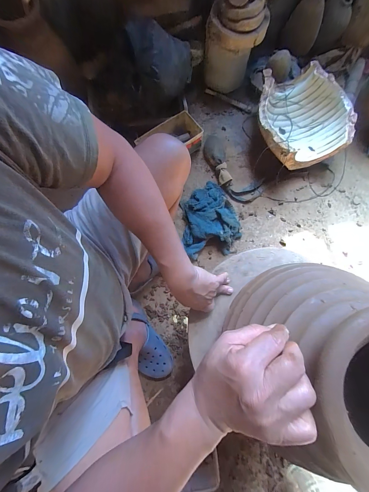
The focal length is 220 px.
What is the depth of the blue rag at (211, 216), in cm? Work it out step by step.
Edges: (195, 189), (195, 260)
Actual size ≈ 26.3 cm
Apparent size = 260 - 189 = 71 px
Depth = focal length × actual size / apparent size = 220 × 26.3 / 71 = 81.5 cm
